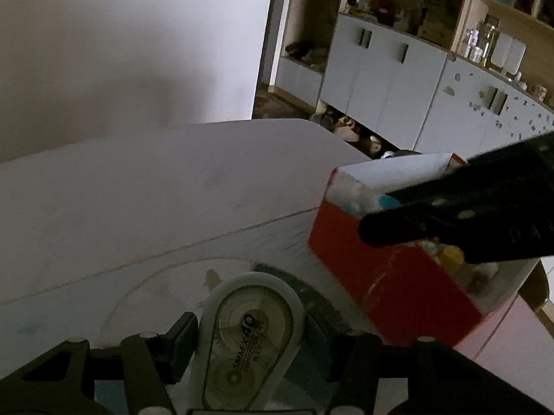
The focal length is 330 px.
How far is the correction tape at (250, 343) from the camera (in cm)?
13.9
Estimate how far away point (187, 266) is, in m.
0.334
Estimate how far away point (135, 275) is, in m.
0.315
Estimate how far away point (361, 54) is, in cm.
203.8
